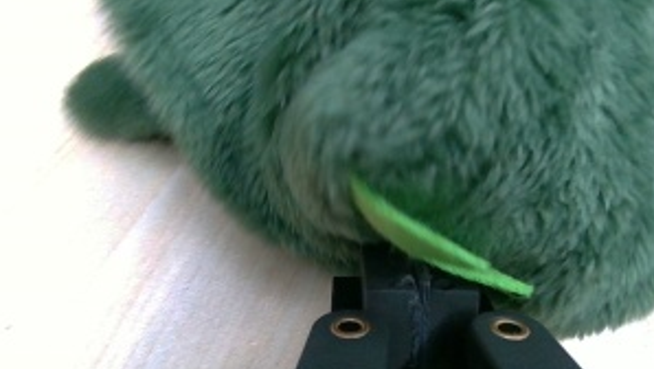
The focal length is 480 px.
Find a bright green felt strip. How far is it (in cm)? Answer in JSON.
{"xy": [435, 247], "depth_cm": 7.7}
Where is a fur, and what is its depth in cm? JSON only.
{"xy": [464, 99], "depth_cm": 8.1}
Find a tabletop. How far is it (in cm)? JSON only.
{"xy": [58, 321], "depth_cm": 10.5}
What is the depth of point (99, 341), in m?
0.104
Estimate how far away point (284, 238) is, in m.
0.110
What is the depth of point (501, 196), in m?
0.087
